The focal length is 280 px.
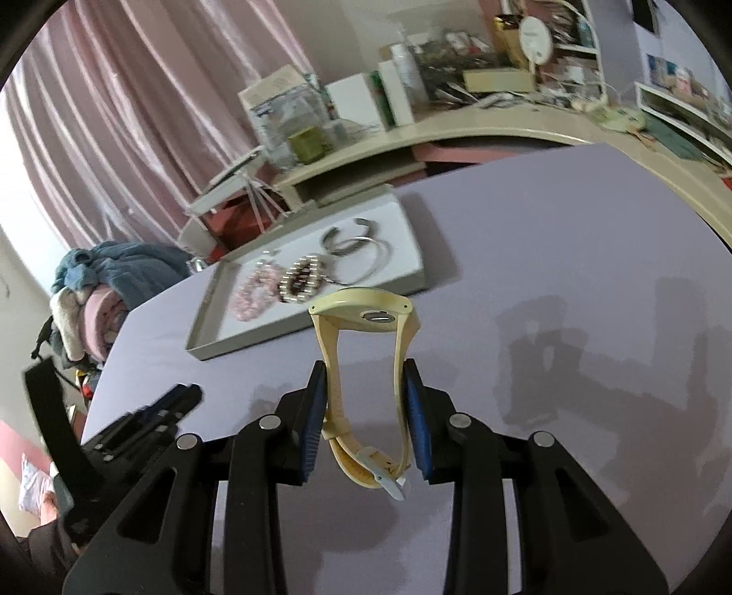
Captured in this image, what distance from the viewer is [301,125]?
25.81 inches

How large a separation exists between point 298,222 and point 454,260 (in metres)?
0.242

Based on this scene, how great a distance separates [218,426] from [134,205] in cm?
124.9

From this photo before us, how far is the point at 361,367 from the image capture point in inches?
9.01

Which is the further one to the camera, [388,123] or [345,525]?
[388,123]

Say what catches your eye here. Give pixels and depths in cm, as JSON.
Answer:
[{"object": "shallow grey tray", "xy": [215, 346], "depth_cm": 29.0}, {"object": "pale yellow watch", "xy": [366, 316], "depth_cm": 12.2}]

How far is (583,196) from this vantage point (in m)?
0.255

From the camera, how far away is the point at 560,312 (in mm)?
188

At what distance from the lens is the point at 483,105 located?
1.994ft

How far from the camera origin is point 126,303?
795 mm

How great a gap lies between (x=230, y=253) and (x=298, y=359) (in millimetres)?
262

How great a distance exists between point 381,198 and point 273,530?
1.265ft

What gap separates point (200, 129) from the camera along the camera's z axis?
0.806 meters

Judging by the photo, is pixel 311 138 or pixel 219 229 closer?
pixel 311 138

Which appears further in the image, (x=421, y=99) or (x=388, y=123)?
(x=421, y=99)

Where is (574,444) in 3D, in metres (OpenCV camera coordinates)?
(0.134, 0.094, 0.125)

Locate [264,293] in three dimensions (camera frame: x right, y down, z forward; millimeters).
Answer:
(-131, -5, 352)

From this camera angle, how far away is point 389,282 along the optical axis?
24.2 centimetres
